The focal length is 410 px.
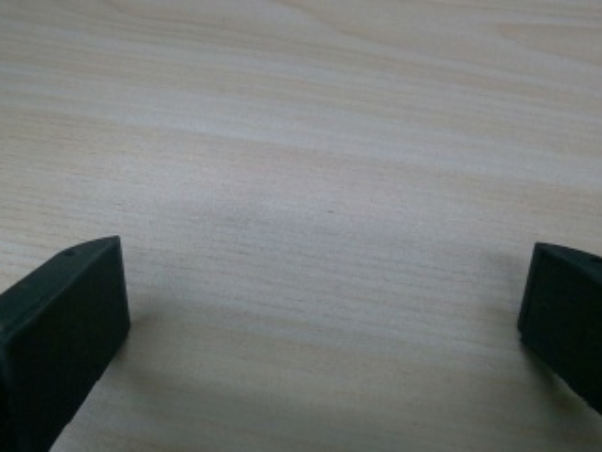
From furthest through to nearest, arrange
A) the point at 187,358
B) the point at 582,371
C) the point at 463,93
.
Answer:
1. the point at 463,93
2. the point at 187,358
3. the point at 582,371

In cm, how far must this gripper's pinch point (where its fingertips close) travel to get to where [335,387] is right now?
4.6

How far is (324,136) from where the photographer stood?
17.3 centimetres

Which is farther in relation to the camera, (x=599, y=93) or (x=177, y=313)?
(x=599, y=93)

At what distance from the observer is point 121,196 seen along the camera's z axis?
15.4 cm

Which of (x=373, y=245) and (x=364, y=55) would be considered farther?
(x=364, y=55)

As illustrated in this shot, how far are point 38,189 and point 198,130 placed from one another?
6.6 cm

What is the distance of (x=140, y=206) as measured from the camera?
152mm

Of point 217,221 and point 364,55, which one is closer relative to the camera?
point 217,221

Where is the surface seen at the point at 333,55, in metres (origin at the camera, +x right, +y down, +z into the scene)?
(0.016, -0.082, 0.197)

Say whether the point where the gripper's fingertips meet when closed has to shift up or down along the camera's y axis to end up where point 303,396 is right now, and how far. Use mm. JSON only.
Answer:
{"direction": "down", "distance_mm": 45}

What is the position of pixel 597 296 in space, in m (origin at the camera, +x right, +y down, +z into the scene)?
(0.058, 0.014, 0.082)

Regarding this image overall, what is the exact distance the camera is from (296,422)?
4.75 inches

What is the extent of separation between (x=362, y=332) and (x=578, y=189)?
0.357ft

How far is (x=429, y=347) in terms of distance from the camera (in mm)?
134

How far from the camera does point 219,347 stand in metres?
0.129

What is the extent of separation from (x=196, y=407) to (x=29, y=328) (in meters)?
0.071

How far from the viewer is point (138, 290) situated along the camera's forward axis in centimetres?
13.6

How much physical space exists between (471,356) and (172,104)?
153mm

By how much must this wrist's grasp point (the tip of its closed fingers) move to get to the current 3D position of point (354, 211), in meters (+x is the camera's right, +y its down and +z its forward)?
(0.016, -0.012, 0.044)

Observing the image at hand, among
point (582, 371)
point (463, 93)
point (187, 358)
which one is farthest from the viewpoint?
point (463, 93)

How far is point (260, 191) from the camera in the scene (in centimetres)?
15.8

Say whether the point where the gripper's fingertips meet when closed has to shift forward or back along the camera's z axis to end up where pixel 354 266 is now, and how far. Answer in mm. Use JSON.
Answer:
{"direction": "forward", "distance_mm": 33}

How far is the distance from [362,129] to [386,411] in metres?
0.111

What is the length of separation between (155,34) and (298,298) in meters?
0.152

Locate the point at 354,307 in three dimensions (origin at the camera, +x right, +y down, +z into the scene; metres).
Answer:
(0.018, 0.027, 0.139)

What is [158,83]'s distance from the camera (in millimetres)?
184
